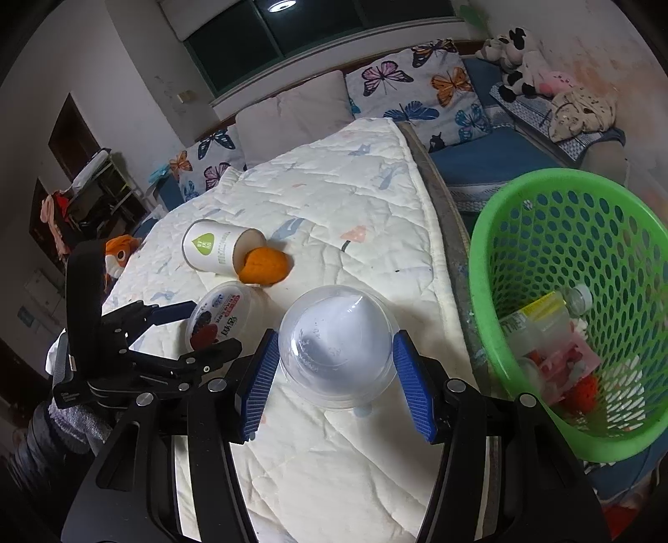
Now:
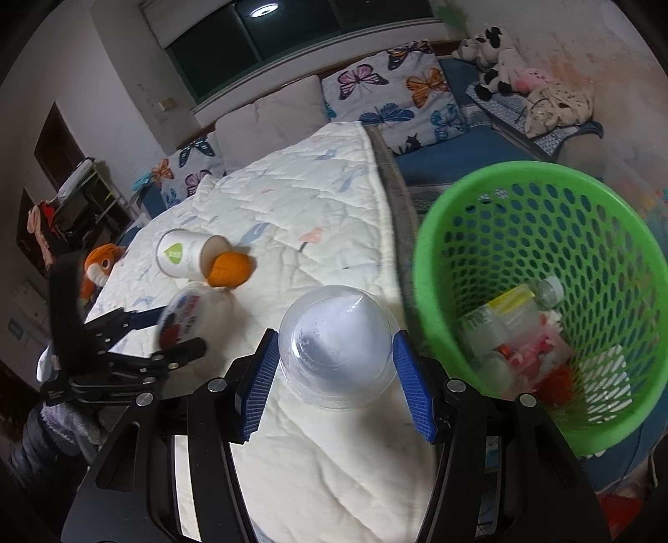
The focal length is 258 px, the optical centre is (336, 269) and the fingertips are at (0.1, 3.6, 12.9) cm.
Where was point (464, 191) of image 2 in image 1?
[512, 196]
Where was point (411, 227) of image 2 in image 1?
[457, 230]
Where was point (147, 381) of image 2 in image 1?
[181, 388]
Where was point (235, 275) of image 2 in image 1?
[270, 272]
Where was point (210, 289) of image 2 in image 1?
[242, 286]
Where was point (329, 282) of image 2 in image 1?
[377, 285]
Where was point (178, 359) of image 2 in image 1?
[210, 362]
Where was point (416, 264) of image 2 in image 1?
[470, 269]
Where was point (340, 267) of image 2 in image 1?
[391, 270]
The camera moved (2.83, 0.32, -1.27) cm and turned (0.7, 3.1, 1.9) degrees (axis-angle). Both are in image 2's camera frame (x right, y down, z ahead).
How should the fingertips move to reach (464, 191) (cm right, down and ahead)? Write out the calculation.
Same point in image 1: (512, 196)
Lens distortion: too large to triangulate
Depth by eye ≈ 21.4 cm
Right of the camera ≈ 12.2 cm
Down from the camera ≈ -7.4 cm
From the fingertips = (right, down, depth) - fingertips = (12.2, -7.4, 21.4) - (0.1, 3.6, 12.9) = (12.1, -11.0, 8.5) cm
Between the fingers? no
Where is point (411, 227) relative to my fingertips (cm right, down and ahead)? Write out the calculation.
Same point in image 1: (457, 230)
Lens distortion: too large to triangulate
Depth by eye ≈ 24.2 cm
Right of the camera ≈ 7.3 cm
Down from the camera ≈ -4.2 cm
From the fingertips = (right, down, depth) - fingertips = (7.3, -4.2, 24.2) - (0.1, 3.6, 12.9) = (7.2, -7.8, 11.3) cm
Between the fingers? no
